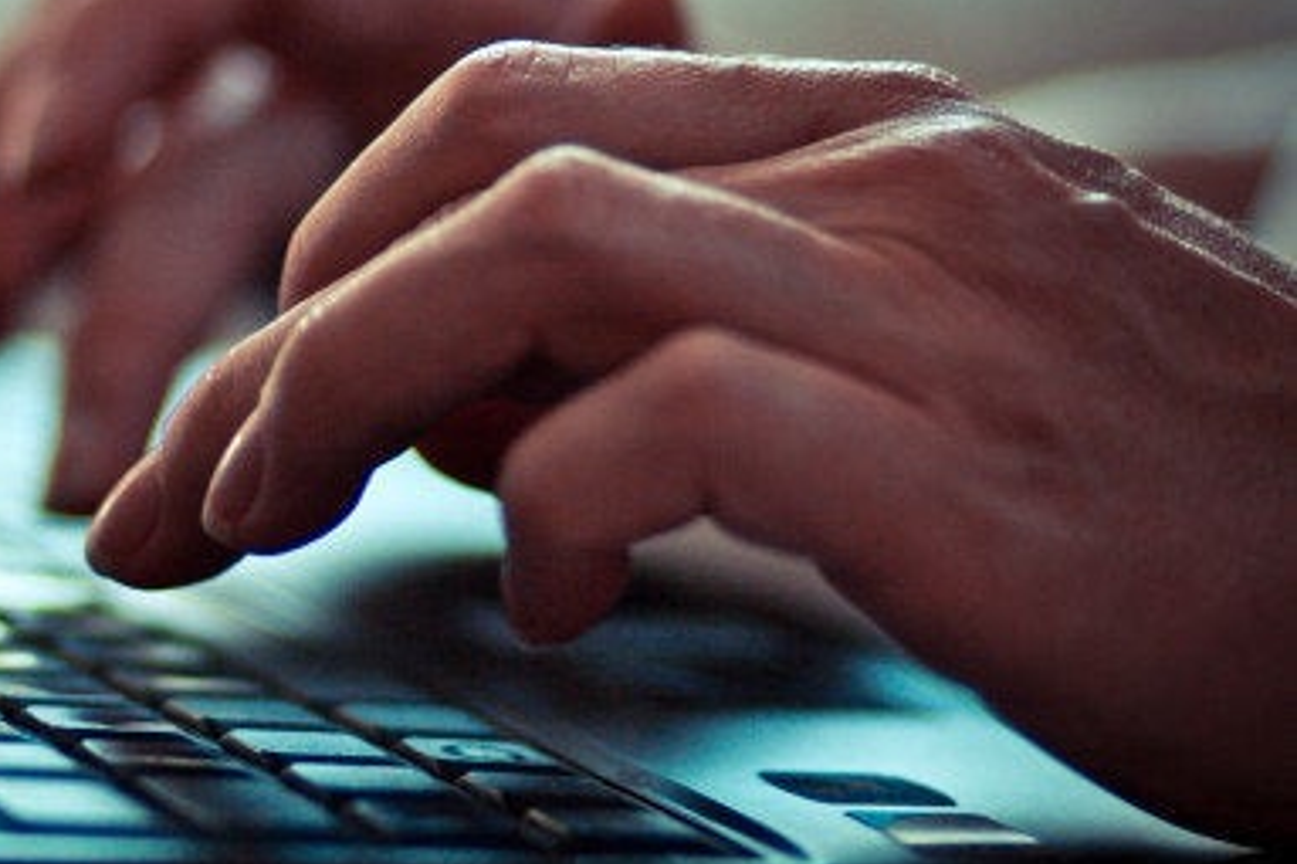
<question>Could you estimate how far the black key near column 242, row 804 is from the camera, in cm? Digits only.</question>
<answer>35.0</answer>
<question>What's the depth of the surface at column 1244, row 753 in this frame, in cm? Digits only.</question>
<answer>36.8</answer>
<question>From where this photo was taken, how far away is the surface at column 489, row 320, in cm? Digits only.</question>
<answer>37.1</answer>
<question>Camera-to-surface at column 712, row 303 range, in cm? Digits only.</question>
<answer>36.6</answer>
<question>Are the camera and the surface at column 678, row 204 more than 20 cm apart? True or false?</question>
<answer>True.</answer>
<question>Report the point-to-point distance between the black key near column 242, row 804 and the surface at column 1244, row 753. (Unit: cm) Digits only.</question>
<answer>9.4</answer>
<question>The surface at column 489, row 320 to the surface at column 678, row 204, how far, in cm? Digits only.</question>
<answer>2.0</answer>
